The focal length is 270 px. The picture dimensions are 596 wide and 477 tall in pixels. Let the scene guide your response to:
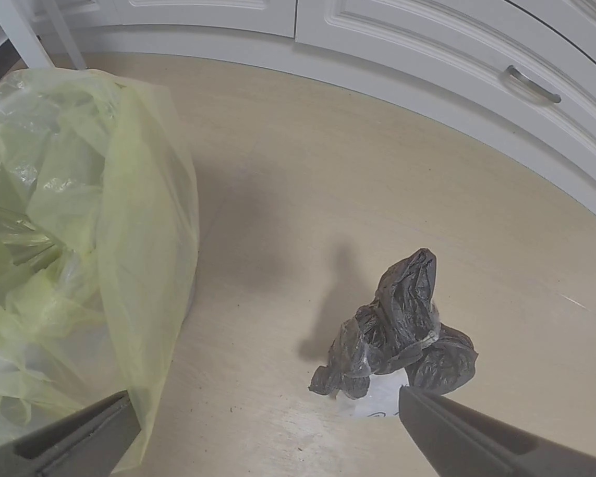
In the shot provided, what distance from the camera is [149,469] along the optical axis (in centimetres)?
23.1

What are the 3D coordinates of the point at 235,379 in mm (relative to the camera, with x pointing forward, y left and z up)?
(291, 72, -168)

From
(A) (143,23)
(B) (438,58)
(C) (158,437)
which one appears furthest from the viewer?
(A) (143,23)

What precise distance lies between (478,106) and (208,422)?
64.3 centimetres

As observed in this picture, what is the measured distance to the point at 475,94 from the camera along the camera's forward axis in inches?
15.44

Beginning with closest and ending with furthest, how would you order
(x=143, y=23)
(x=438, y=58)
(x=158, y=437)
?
(x=158, y=437)
(x=438, y=58)
(x=143, y=23)

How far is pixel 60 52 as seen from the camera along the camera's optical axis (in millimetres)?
530

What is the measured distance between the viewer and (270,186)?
1.303 ft

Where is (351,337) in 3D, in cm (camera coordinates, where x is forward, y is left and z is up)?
(22.9, -4.9, -8.6)

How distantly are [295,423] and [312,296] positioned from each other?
15.7 cm

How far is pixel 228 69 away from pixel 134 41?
0.265 meters

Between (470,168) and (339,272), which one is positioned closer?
(339,272)

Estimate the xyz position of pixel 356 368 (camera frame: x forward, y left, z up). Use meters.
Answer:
(0.221, -0.053, -0.113)

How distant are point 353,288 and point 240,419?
216 mm

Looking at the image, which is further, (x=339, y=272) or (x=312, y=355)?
(x=339, y=272)

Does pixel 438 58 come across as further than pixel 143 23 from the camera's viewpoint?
No

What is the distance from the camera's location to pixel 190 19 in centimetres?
41.9

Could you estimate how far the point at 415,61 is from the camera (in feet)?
1.279

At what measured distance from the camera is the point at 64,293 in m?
0.088

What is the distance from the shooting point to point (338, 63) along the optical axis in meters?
0.452

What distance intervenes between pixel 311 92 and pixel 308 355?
1.499ft

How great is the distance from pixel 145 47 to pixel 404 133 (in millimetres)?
608

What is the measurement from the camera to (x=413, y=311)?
19.7 cm
